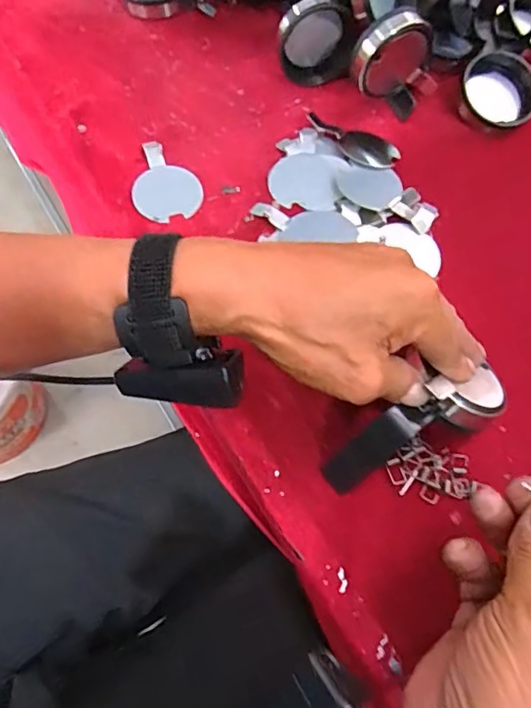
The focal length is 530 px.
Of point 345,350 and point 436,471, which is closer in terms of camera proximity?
point 345,350

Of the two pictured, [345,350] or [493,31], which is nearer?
[345,350]

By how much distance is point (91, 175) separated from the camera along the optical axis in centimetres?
41.7

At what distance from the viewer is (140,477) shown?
0.41 meters

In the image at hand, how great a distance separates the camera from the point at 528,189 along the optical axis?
1.476 feet

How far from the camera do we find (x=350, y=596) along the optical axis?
12.12 inches

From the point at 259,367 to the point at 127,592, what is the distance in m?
0.19

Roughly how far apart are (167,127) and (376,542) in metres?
0.37

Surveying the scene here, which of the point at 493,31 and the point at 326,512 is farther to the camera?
the point at 493,31

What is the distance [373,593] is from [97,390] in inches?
35.10

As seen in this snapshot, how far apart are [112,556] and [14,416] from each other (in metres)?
0.62

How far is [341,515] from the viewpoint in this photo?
1.074 feet

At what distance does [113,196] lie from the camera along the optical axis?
41.2 cm

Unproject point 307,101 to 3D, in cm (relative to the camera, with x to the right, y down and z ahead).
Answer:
(3.8, -22.7, 47.2)

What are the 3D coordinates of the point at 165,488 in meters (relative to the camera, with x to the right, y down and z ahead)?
(-0.076, 0.102, 0.404)

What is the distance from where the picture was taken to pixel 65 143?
1.404ft

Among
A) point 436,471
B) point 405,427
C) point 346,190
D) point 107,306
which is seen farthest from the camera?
point 346,190

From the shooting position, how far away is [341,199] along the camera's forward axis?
420mm

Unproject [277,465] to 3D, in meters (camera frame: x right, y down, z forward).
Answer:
(0.008, 0.071, 0.336)

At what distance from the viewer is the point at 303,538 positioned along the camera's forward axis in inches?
12.56

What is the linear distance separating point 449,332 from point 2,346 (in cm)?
22.4

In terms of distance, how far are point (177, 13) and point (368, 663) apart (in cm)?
56.1

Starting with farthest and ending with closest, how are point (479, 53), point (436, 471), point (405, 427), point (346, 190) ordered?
point (479, 53) → point (346, 190) → point (436, 471) → point (405, 427)
